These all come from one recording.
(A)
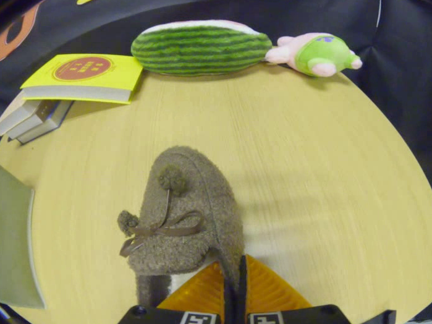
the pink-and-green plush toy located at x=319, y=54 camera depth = 28 cm.
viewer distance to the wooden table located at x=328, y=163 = 24 cm.
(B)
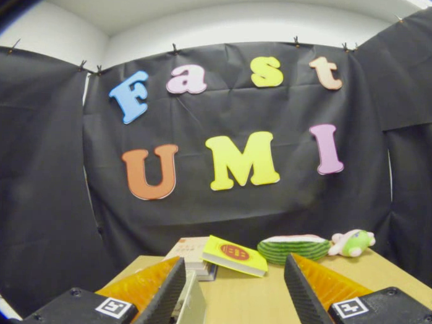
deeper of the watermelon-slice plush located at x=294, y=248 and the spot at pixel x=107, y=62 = The spot at pixel x=107, y=62.
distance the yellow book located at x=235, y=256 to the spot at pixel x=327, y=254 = 40 cm.
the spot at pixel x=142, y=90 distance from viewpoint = 113 cm.
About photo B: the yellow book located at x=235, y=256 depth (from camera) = 66 cm.
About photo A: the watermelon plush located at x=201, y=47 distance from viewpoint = 30 cm.
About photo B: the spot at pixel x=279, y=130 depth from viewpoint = 101 cm.
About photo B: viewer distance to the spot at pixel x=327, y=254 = 66 cm.
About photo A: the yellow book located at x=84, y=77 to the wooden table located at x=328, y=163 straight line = 47 cm.
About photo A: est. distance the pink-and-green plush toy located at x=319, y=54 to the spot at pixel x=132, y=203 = 41 cm.
